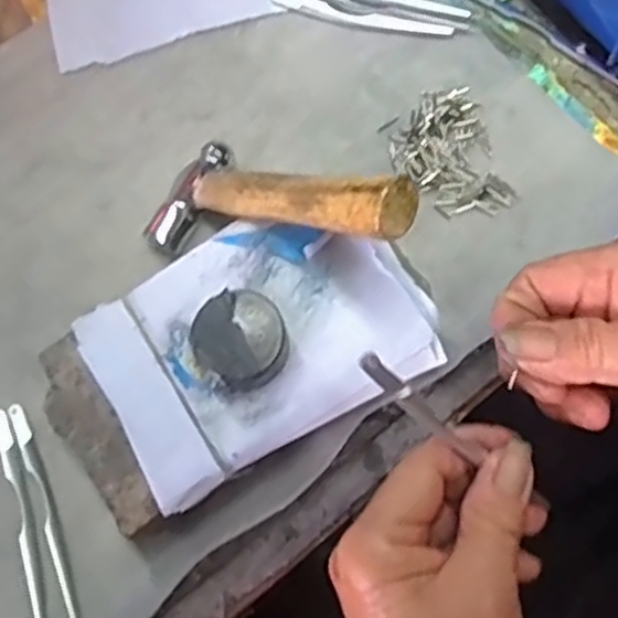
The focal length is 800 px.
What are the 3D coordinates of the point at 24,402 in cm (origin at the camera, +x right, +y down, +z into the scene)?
(-13.5, 4.4, 38.3)

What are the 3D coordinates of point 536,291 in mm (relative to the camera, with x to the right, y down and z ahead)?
(84, -7, 294)

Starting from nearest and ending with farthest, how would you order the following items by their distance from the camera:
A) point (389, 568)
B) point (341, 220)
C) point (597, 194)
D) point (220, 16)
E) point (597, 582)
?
point (389, 568) → point (341, 220) → point (597, 194) → point (220, 16) → point (597, 582)

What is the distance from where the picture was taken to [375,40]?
0.431m

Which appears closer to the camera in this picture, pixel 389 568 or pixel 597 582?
pixel 389 568

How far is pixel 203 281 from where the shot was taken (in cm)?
35.4

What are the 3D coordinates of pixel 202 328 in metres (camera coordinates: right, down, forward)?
(-0.043, 0.008, 0.327)

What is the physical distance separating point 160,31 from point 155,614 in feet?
0.971

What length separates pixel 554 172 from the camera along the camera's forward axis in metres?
0.401

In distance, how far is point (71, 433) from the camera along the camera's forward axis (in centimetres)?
34.0

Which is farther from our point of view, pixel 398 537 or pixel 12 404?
pixel 12 404

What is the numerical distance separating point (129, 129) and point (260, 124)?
7.2cm

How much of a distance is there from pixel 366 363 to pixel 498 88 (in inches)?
8.69

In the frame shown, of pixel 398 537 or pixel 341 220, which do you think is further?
pixel 341 220

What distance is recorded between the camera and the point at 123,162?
0.420 meters

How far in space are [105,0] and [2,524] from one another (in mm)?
283

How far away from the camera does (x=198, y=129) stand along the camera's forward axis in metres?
0.418

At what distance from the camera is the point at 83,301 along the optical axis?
400 millimetres

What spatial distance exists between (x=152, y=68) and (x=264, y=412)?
0.684ft

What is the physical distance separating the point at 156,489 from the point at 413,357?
119 millimetres

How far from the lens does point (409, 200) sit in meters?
0.289

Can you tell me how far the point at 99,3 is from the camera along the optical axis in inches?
17.39

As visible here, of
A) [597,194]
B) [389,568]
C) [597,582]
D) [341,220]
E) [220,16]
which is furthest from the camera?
[597,582]
